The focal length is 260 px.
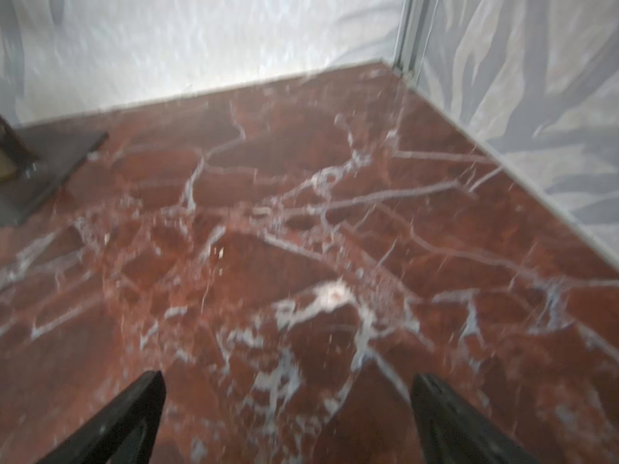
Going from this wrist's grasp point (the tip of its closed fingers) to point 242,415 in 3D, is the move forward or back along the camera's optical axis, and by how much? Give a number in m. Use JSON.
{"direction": "forward", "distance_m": 0.038}

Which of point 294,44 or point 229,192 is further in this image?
point 294,44

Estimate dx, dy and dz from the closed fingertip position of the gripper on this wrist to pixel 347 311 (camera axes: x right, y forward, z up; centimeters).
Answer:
(3.1, 7.2, 0.5)

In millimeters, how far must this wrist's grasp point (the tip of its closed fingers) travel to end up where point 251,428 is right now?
58

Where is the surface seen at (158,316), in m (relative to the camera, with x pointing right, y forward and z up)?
(-0.101, 0.164, -0.052)

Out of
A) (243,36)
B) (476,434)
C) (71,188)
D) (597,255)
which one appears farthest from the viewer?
(243,36)

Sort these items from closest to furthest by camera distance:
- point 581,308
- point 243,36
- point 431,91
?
point 581,308 < point 243,36 < point 431,91

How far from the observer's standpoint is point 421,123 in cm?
29.4

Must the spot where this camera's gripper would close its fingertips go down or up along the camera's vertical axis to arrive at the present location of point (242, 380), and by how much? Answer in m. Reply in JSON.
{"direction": "down", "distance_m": 0.026}

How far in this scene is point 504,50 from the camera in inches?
11.77

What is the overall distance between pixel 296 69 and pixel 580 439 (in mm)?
453

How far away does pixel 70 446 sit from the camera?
0.057m

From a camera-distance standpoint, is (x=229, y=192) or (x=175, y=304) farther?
(x=229, y=192)

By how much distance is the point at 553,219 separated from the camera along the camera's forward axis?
0.209 meters

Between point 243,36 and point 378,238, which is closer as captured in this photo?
point 378,238

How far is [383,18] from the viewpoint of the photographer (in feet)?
1.310

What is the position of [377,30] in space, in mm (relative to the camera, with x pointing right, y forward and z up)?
(102, 408, 285)

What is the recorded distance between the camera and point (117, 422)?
0.066 metres

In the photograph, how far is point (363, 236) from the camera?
0.202 metres

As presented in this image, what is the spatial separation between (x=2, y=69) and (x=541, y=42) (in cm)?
63.0

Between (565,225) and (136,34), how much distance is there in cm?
49.9

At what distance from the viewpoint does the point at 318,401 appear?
0.137 meters

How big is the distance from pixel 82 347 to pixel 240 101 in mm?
303

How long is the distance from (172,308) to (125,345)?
0.108 ft

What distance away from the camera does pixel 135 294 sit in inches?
6.83

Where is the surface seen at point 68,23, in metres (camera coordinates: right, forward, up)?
(-0.307, 0.307, 0.248)

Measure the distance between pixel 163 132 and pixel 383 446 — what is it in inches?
13.51
